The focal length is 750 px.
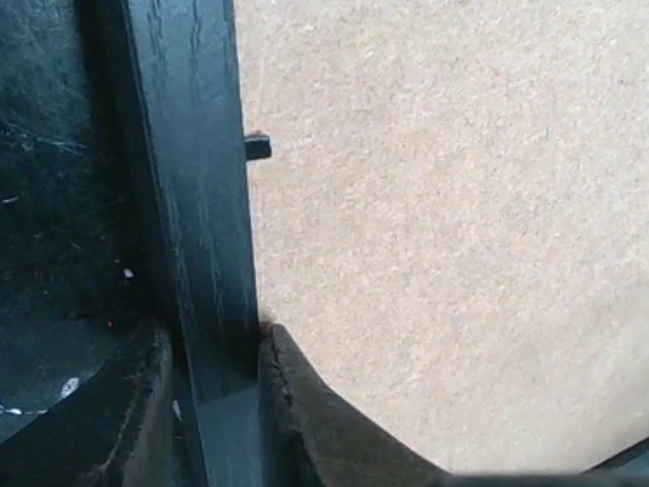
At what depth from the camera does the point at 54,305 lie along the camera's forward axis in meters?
0.13

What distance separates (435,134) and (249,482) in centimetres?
9.1

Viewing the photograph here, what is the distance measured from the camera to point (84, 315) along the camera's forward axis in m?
0.14

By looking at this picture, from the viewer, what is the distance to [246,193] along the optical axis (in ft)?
0.42

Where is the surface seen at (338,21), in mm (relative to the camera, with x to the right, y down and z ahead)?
(2, -35, 121)

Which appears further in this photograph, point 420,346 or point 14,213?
point 420,346

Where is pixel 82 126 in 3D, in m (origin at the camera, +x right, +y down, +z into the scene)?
(-0.037, -0.018, 0.113)

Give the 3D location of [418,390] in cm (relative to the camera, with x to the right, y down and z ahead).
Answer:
(2.4, 3.8, 20.0)

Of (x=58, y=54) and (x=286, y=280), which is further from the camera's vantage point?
(x=286, y=280)

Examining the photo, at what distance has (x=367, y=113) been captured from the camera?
13.6cm

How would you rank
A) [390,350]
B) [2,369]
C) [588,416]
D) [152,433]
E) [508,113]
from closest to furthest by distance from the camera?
[152,433] → [2,369] → [508,113] → [390,350] → [588,416]

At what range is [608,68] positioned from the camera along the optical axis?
163 millimetres

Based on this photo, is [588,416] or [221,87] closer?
[221,87]

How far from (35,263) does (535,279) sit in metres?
0.12

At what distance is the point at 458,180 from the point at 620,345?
116 mm

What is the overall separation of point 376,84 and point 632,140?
7.9cm

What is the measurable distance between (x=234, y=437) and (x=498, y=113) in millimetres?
87

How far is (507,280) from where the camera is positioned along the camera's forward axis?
0.627 ft

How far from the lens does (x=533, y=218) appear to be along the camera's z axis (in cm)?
18.1

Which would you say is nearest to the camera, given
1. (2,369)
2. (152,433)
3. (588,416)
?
(152,433)

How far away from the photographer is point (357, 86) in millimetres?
131

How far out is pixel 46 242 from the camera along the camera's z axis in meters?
0.12

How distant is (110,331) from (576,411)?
0.17 meters
